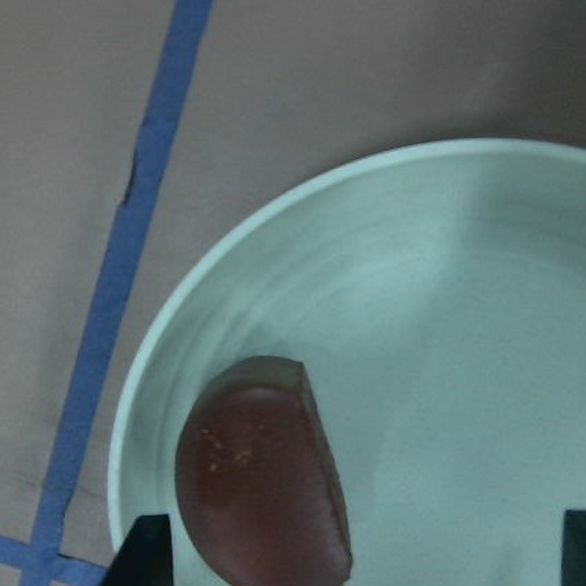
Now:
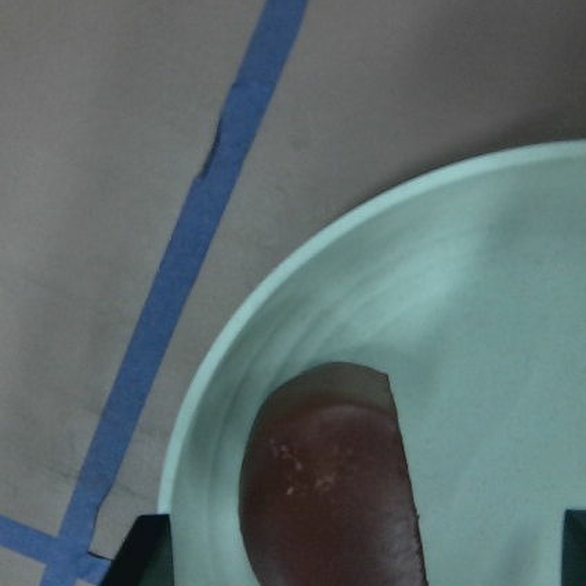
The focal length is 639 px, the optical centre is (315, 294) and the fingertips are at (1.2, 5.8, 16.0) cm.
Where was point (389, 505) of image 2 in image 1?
[302, 472]
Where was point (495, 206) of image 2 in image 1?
[385, 203]
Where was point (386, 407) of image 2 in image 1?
[293, 387]
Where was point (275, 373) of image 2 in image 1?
[205, 371]
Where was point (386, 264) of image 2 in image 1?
[290, 264]
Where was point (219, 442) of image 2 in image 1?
[160, 438]
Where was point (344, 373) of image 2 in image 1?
[261, 363]
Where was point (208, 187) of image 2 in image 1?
[130, 213]
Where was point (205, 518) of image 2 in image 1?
[155, 507]
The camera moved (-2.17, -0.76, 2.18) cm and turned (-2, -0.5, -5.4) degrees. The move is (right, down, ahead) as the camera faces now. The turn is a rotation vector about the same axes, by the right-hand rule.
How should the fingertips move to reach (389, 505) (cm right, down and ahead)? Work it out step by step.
Match in image 1: (302, 472)
Lens distortion: small
With the camera's turn undone = (302, 472) rotated by (2, 0.5, 5.4) degrees = (292, 446)
Disparity in x = 292 - 389 = -97 px
Pixels from centre = 292 - 315 = -23 px
Depth = (focal length * move right - pixels from centre * move ahead) / disparity = (639 * (-2.17) - (-23) * 2.18) / (-97) = (-1386.63 - (-50.14)) / (-97) = -1336.49 / (-97) = 13.8 cm
Right of the camera = (x - centre x) * depth / focal length = (389 - 315) * 13.8 / 639 = 1.6 cm
Down from the camera = (y - centre y) * depth / focal length = (505 - 294) * 13.8 / 639 = 4.6 cm
From the fingertips = (right, down, depth) - fingertips = (1.6, 4.6, 13.8) - (1.2, 5.8, 16.0) = (0.4, -1.2, -2.2) cm
Would closing now pinch that exact spot? maybe
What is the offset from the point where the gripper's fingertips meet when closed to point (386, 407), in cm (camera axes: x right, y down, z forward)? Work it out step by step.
Match in image 1: (293, 387)
Lens distortion: small
With the camera's turn undone = (293, 387) rotated by (2, 0.5, 5.4) degrees = (291, 362)
Disparity in x = 291 - 386 = -95 px
Pixels from centre = 291 - 315 = -24 px
Depth = (focal length * move right - pixels from centre * move ahead) / disparity = (639 * (-2.17) - (-24) * 2.18) / (-95) = (-1386.63 - (-52.32)) / (-95) = -1334.31 / (-95) = 14.0 cm
Right of the camera = (x - centre x) * depth / focal length = (386 - 315) * 14.0 / 639 = 1.6 cm
Down from the camera = (y - centre y) * depth / focal length = (407 - 294) * 14.0 / 639 = 2.5 cm
From the fingertips = (right, down, depth) - fingertips = (1.6, 2.5, 14.0) - (1.2, 5.8, 16.0) = (0.4, -3.3, -2.0) cm
Would closing now pinch that exact spot? no
